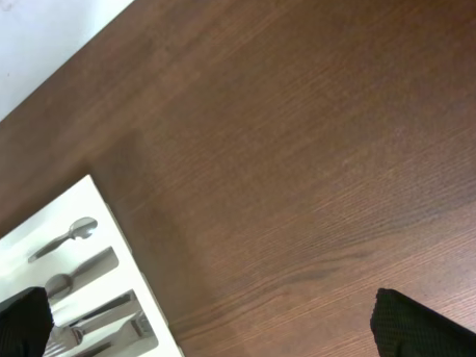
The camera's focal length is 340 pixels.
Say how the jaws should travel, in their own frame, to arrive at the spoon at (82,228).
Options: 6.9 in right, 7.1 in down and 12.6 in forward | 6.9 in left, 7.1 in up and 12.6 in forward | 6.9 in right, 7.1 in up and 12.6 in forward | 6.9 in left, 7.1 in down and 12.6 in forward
6.9 in left, 7.1 in down and 12.6 in forward
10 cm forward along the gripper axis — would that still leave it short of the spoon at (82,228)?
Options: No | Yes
Yes
